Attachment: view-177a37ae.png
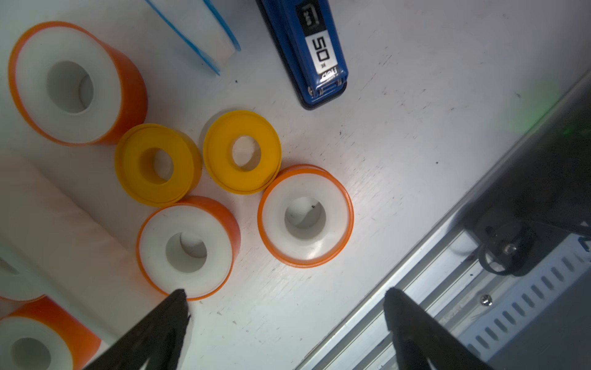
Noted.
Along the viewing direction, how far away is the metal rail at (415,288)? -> 18.7 cm
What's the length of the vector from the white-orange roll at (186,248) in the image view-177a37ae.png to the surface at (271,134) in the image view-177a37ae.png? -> 11.6 cm
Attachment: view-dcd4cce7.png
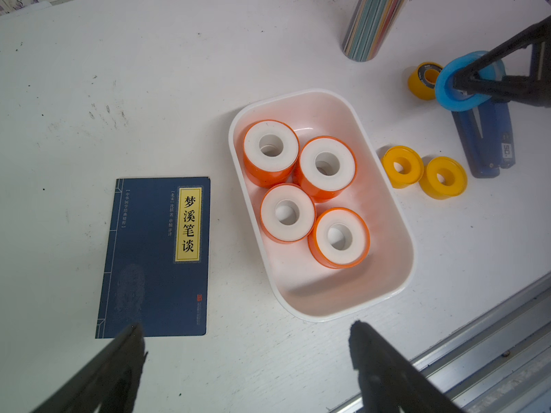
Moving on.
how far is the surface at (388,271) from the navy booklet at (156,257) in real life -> 27.9 cm
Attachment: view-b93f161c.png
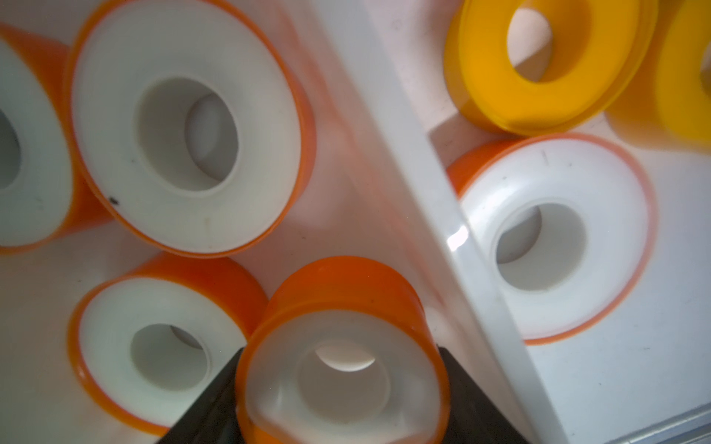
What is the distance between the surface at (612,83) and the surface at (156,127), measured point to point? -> 14.5 cm
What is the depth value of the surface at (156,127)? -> 8.0 cm
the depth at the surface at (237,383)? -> 7.7 cm
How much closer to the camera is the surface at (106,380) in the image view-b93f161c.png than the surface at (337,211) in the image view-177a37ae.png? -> 5.3 cm
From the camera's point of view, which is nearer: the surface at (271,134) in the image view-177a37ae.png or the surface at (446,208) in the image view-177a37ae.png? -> the surface at (271,134) in the image view-177a37ae.png
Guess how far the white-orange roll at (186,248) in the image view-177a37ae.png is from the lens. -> 17.6 cm
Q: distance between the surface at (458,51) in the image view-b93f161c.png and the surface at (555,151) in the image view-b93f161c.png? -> 4.2 cm
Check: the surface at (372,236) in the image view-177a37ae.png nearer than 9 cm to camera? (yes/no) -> no
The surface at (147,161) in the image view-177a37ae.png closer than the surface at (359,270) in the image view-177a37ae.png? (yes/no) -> yes
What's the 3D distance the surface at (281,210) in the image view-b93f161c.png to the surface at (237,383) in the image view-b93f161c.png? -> 5.2 cm
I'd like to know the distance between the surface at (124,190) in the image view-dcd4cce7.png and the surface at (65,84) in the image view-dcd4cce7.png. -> 21.1 cm
